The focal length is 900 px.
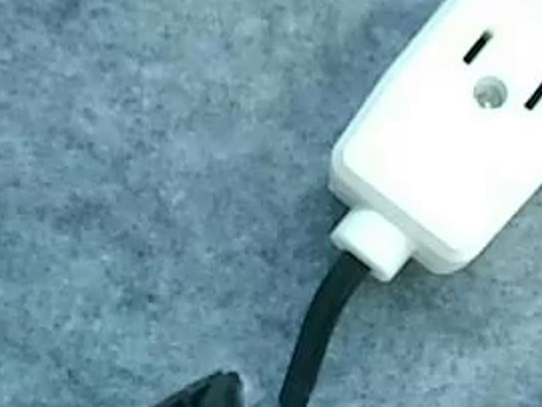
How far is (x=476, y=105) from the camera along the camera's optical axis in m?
0.143

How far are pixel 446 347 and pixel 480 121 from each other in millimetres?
39

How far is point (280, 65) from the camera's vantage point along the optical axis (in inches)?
6.35

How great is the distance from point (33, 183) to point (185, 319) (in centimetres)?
3.5

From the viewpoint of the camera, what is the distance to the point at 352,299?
0.153m

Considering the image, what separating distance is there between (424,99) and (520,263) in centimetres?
3.6

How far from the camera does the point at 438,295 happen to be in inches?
6.04

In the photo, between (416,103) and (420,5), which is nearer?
(416,103)

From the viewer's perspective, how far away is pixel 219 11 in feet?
0.535

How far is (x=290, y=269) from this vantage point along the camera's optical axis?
0.503ft

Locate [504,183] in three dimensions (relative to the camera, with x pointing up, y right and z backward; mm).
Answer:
(3, 37, -140)

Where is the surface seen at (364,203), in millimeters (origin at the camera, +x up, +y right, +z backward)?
(0, 15, -142)

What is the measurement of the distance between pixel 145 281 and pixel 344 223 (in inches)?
1.38

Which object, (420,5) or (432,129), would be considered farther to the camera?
(420,5)

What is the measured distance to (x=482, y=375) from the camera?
15.1 cm

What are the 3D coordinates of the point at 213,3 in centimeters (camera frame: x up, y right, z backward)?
(3.6, -1.0, -16.3)

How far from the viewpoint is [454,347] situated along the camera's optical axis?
15.2 centimetres

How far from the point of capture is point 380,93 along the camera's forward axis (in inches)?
5.65
